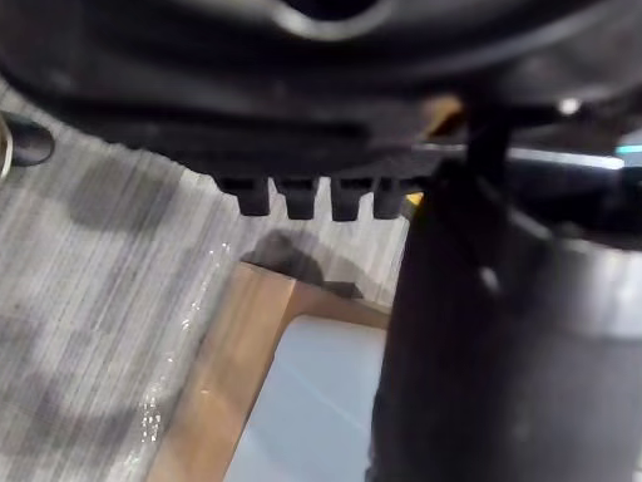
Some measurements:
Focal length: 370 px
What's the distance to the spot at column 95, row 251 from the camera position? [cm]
60.2
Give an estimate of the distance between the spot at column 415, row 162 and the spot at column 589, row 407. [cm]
4.5
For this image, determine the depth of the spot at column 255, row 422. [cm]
57.0
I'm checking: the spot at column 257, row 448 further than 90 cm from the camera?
No.
